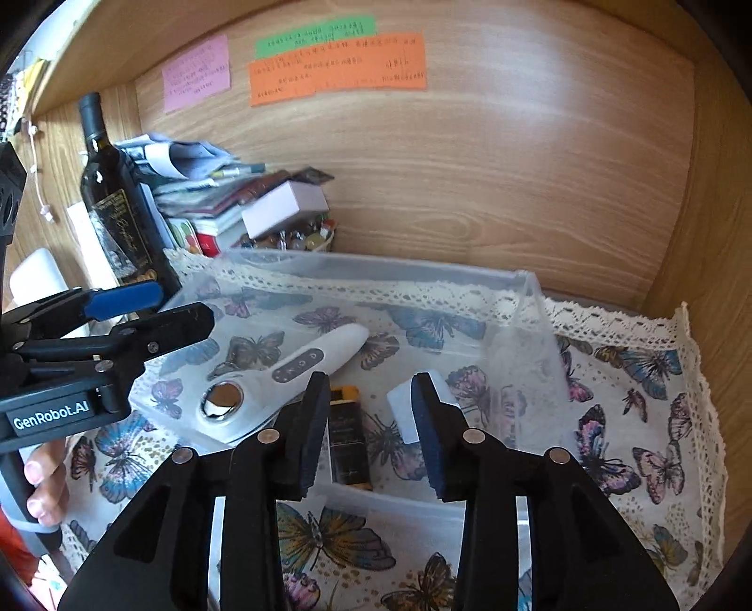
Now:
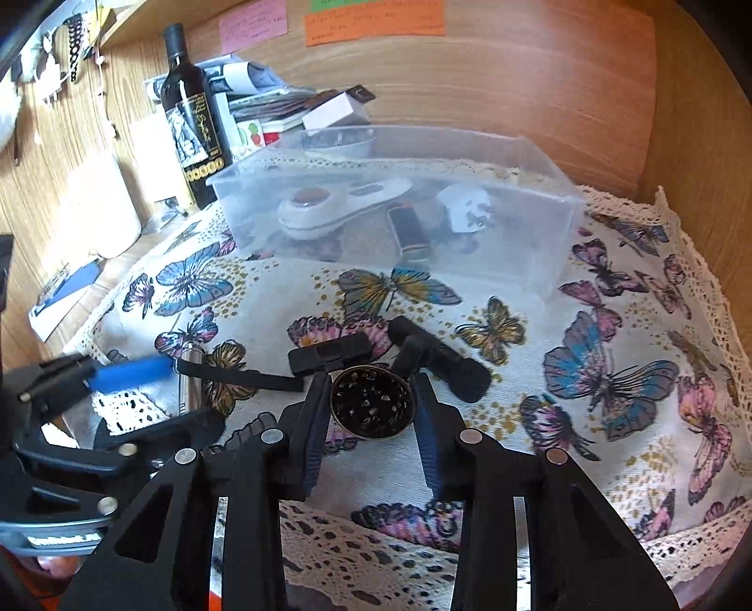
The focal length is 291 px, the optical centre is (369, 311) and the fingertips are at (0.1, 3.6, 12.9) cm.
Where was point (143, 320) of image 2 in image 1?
[91, 494]
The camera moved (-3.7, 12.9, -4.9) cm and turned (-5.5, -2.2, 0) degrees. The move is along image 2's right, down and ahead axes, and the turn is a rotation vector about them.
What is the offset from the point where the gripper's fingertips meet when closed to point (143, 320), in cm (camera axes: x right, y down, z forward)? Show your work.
In image 1: (91, 494)
Lens distortion: too large to triangulate
Estimated depth ≈ 18.3 cm
Right of the camera ≈ -18.3 cm
Down from the camera ≈ 0.7 cm
Offset = (right, down, depth) − fingertips = (-18.3, 0.7, 18.3) − (0.1, 3.6, 12.9) = (-18.4, -2.9, 5.4) cm
Would closing now pinch that exact spot? no
